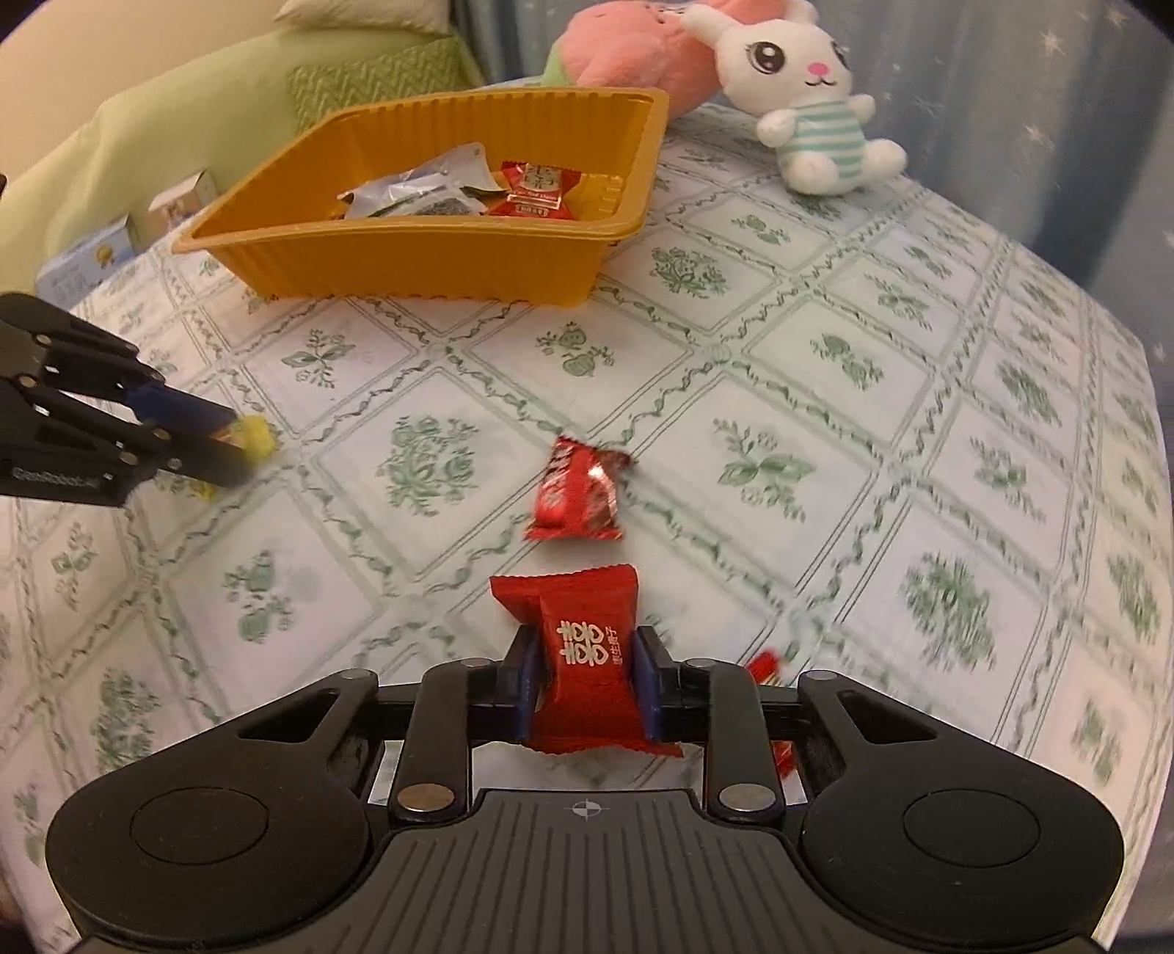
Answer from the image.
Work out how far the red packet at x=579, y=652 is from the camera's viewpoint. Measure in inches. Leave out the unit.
4.9

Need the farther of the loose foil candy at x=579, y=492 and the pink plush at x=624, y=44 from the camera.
pink plush

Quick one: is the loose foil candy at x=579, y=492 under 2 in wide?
yep

